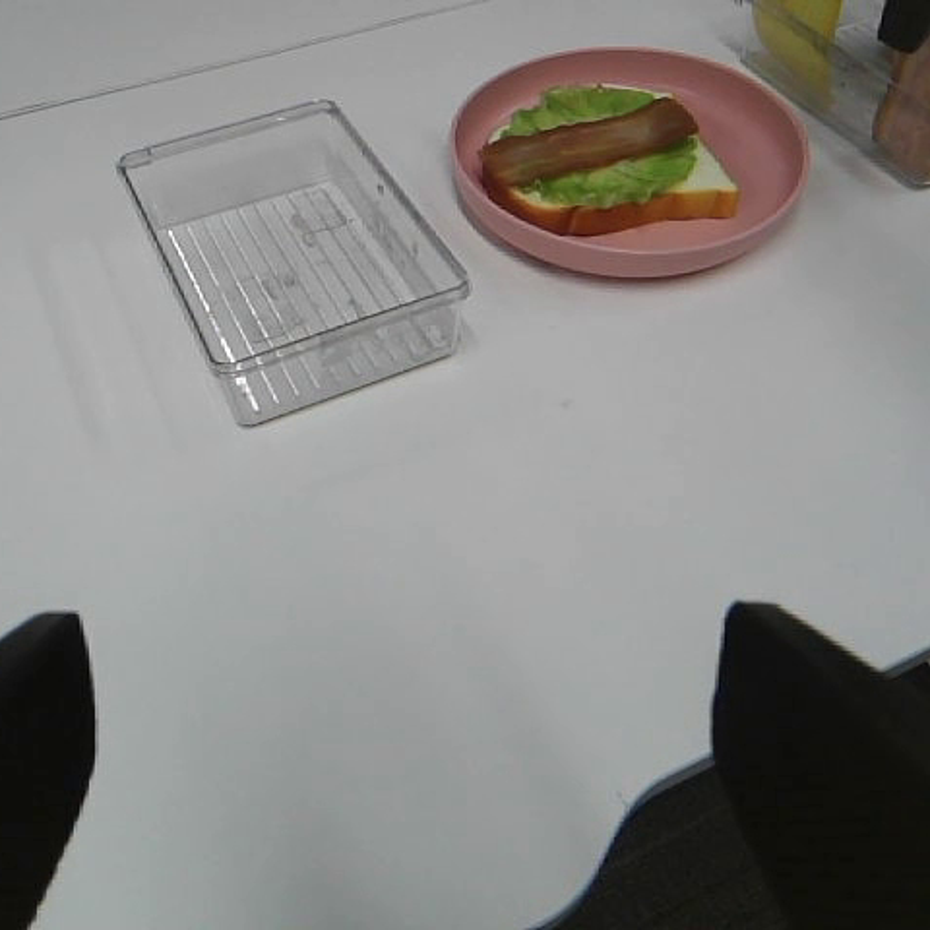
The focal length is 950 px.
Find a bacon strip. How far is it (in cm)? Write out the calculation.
Location: (514, 159)
Edge pixels: (485, 168), (692, 116)
Apparent size = √((692 − 485)² + (168 − 116)²) = 213 px
Real size ≈ 12.8 cm
Depth = focal length × real size ÷ apparent size = 950 × 12.8 ÷ 213 = 57.1 cm
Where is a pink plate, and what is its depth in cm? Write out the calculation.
Location: (750, 130)
Edge pixels: (454, 162), (806, 162)
Apparent size = 806 − 454 = 352 px
Real size ≈ 20.3 cm
Depth = focal length × real size ÷ apparent size = 950 × 20.3 ÷ 352 = 54.8 cm
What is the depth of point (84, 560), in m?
0.425
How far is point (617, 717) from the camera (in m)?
0.371
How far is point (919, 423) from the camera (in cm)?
46.3
